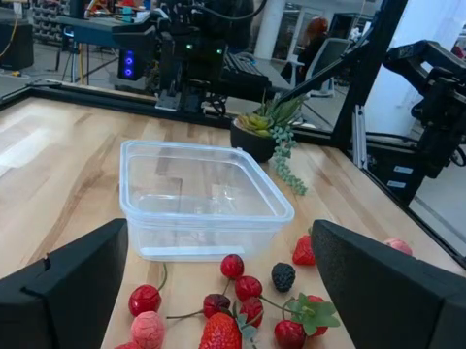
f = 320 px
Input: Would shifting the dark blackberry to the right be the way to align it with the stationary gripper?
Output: nope
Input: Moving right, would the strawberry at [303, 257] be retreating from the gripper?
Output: yep
